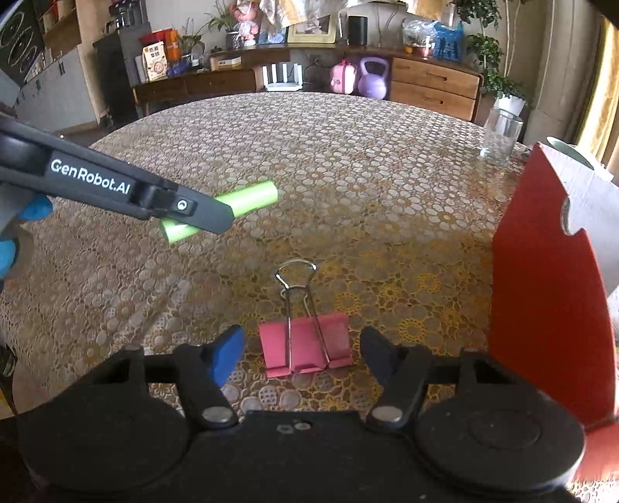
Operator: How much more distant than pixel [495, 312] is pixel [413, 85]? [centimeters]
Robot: 108.3 centimetres
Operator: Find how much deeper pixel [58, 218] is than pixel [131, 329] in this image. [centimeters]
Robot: 10.8 centimetres
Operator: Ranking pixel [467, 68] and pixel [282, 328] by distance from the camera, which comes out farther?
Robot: Pixel [467, 68]
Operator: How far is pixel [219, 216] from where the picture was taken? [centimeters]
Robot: 13.7 centimetres
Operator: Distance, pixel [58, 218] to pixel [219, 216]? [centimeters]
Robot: 34.6 centimetres
